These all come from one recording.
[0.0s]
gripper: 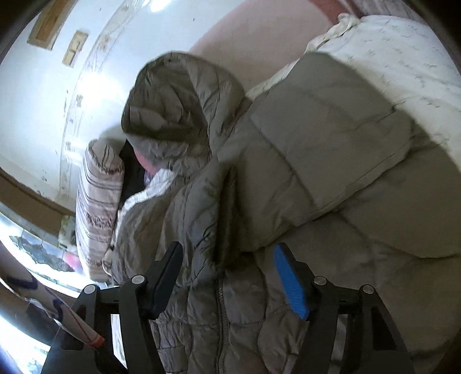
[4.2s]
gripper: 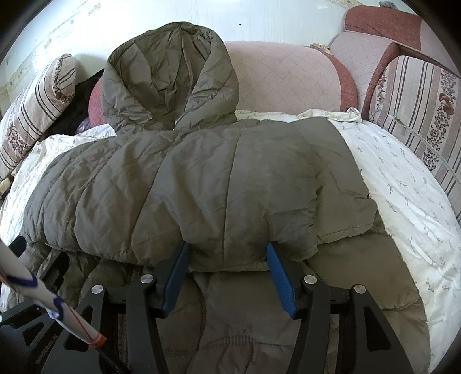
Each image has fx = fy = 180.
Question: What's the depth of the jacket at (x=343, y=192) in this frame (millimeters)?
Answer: ~144 millimeters

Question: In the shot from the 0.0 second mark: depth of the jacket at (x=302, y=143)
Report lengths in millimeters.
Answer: ~134 millimeters

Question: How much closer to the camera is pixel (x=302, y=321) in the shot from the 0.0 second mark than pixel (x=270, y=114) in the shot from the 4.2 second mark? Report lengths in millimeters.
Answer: 269 millimeters

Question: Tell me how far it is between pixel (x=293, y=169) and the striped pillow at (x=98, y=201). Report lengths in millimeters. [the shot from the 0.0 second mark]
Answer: ~708 millimeters

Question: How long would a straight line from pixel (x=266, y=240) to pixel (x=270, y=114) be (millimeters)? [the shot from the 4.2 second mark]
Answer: ~337 millimeters

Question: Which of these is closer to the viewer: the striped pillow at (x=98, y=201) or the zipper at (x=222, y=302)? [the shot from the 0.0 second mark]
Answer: the zipper

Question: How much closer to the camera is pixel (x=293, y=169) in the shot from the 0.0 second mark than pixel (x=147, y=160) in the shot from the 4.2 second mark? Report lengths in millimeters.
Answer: 32 millimeters

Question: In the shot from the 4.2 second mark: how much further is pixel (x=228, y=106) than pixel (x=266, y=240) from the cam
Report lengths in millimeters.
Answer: ~169 millimeters

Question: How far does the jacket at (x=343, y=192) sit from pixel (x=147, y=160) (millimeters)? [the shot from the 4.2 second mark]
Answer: ~198 millimeters

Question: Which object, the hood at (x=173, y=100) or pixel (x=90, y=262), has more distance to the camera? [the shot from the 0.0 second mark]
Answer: pixel (x=90, y=262)

